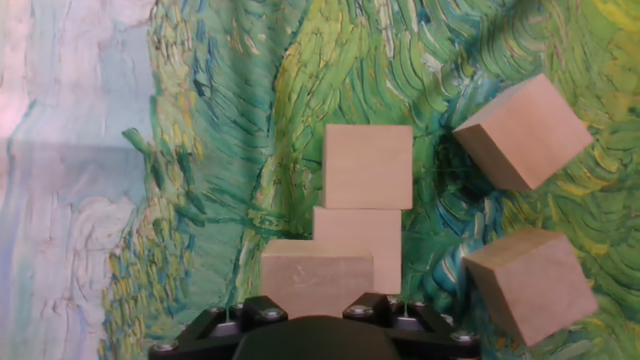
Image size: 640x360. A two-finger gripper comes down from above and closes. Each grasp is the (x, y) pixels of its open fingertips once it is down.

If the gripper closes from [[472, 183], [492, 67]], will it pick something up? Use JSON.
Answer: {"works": false, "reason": "slips"}

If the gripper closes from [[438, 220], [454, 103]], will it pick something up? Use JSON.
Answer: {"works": false, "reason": "slips"}

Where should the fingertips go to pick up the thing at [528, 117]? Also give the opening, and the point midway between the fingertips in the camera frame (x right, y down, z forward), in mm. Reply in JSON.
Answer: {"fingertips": [[485, 88], [549, 183]], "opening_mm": 87, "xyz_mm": [148, -31, 346]}

